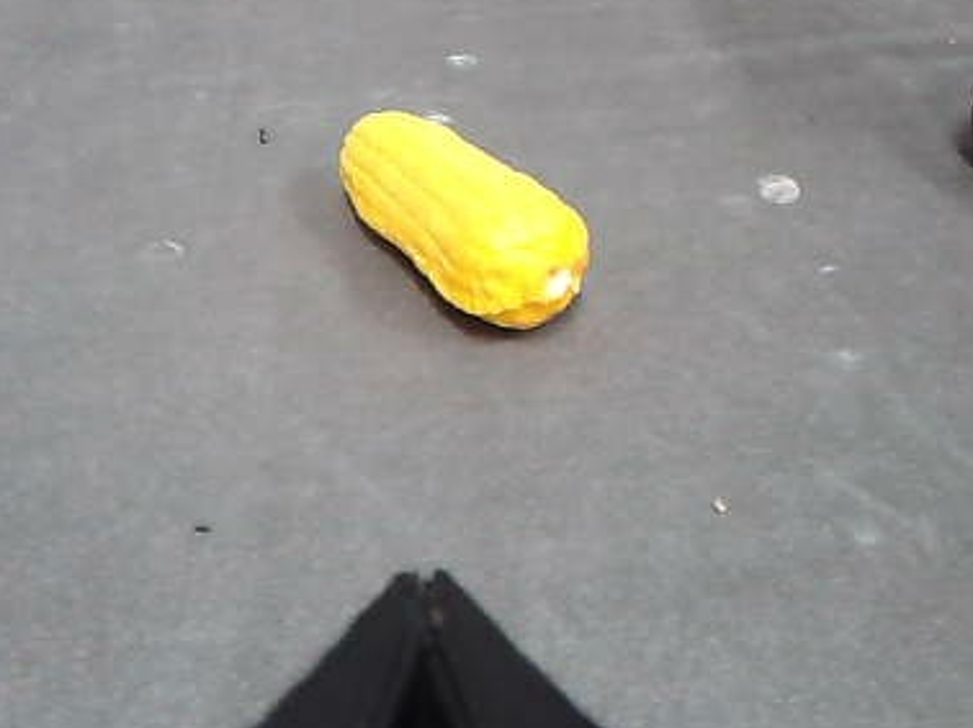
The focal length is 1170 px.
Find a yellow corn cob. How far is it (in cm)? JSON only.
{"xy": [495, 243], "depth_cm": 34.9}
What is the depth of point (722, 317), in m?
0.377
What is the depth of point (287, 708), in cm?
9.7
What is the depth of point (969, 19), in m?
0.593
